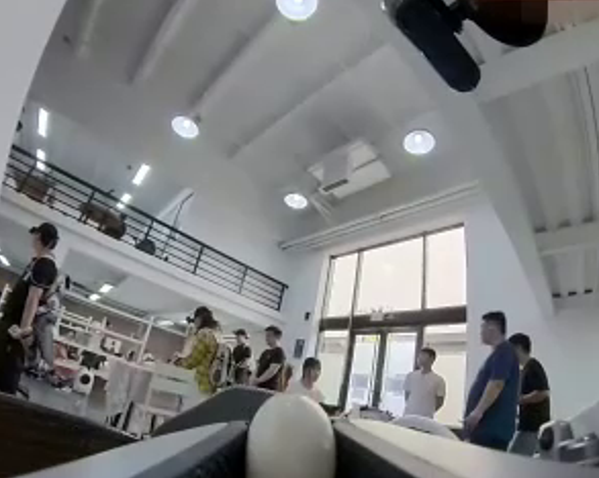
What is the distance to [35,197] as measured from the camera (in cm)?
432.6

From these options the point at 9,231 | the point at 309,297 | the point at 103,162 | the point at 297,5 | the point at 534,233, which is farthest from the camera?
the point at 309,297

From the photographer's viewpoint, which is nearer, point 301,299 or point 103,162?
point 103,162

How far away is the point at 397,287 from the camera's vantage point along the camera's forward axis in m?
5.849

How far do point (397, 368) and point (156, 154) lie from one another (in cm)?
622.0

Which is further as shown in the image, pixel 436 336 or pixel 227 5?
pixel 436 336

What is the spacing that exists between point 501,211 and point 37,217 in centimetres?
618.6

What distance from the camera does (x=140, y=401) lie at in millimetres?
2091

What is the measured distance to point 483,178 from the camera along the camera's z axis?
6.391 ft

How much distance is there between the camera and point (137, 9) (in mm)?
4199

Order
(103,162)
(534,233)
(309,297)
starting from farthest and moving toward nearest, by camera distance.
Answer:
(309,297)
(103,162)
(534,233)

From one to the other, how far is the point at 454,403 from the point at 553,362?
1.574 m

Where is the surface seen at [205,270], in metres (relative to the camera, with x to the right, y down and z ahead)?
(-1.979, 0.652, 6.315)

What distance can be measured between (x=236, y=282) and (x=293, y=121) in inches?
141.50

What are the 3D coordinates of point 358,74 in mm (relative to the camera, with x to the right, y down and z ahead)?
(960, -2647, 4738)

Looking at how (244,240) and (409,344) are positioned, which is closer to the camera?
(409,344)

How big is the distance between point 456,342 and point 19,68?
628.6 cm

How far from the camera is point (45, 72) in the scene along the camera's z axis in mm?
4415

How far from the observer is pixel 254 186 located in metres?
7.485

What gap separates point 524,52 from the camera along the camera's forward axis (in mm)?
1337

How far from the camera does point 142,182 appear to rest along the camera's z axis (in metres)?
6.004

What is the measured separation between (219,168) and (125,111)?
2.321 meters

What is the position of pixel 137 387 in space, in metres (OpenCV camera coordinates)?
(-1.323, 1.201, 2.167)
